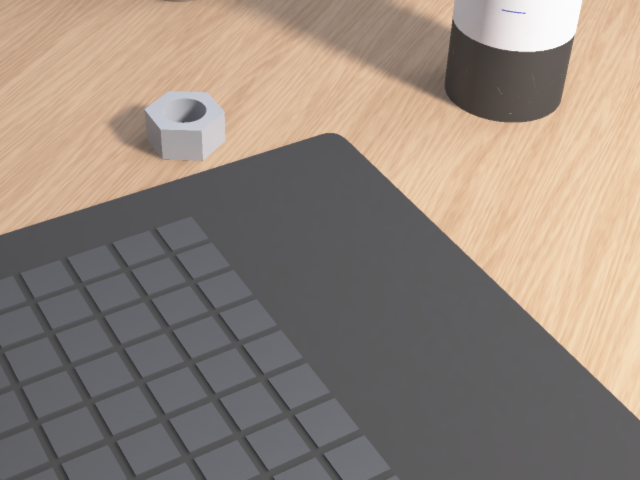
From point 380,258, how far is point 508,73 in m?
0.136

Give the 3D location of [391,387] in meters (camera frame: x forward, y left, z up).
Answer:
(0.383, -0.025, -0.052)

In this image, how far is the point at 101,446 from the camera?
0.359 metres

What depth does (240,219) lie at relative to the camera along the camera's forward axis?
452 mm

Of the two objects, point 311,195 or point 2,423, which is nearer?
point 2,423

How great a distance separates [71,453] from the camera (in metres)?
0.356

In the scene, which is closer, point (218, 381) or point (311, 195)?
point (218, 381)

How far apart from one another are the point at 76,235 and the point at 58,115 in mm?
108

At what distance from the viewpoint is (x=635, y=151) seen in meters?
0.520

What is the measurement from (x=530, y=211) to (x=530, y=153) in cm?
4.5

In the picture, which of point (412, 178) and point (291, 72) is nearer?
point (412, 178)

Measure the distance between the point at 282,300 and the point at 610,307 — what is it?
0.434ft

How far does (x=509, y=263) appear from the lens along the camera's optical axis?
0.455 meters

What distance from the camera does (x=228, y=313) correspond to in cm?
40.8

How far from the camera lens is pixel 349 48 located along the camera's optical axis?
23.06 inches

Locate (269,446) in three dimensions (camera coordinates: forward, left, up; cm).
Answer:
(36.0, 1.7, -6.8)

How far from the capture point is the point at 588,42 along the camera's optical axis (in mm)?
599
